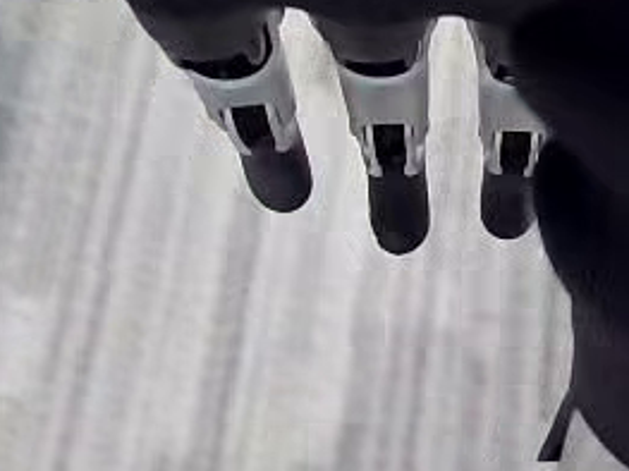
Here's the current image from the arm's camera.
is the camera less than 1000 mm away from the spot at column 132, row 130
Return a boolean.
True

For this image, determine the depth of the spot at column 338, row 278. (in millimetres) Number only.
622

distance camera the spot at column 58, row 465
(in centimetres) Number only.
57.6

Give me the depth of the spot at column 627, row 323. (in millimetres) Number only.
74

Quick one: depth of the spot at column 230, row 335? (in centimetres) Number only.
60.7

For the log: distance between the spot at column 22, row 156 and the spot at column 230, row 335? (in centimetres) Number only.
21.1

